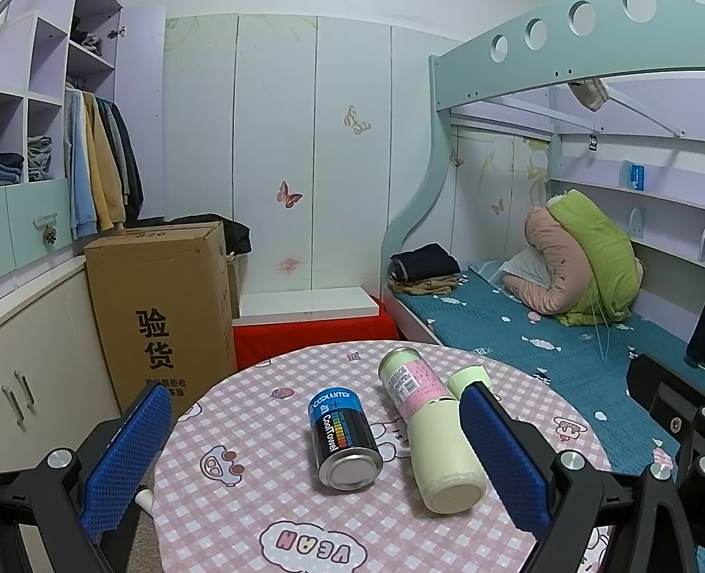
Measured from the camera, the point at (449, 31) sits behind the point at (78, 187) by 70 centimeters.
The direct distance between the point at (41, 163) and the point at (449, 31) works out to 210 centimeters.
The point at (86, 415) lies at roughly 87 centimeters from the camera.
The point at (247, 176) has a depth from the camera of 167 centimeters.
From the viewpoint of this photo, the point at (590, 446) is 37 centimeters away.
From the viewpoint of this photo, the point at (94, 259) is 93 centimeters away.
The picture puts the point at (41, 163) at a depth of 83 centimeters.
